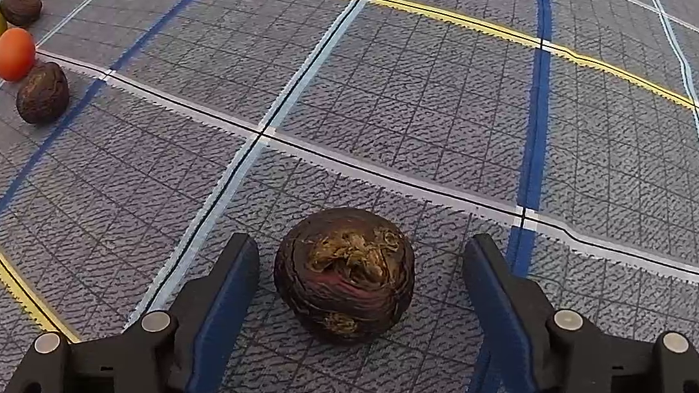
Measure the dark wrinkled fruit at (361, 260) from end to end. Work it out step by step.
Physical span ≈ 3.6 cm
Opposite edges: (295, 315), (399, 230)
Span in pixels = √((399 - 295)² + (315 - 230)²) = 134 px
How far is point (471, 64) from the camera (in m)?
0.184
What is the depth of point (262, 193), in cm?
14.0
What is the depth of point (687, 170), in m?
0.143
